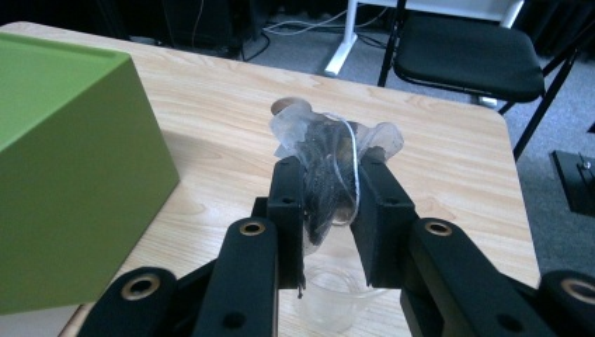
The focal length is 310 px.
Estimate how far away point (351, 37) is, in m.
1.72
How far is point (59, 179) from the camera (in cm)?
16.9
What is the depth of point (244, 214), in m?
0.27
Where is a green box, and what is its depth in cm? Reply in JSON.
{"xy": [90, 179], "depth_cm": 19.0}
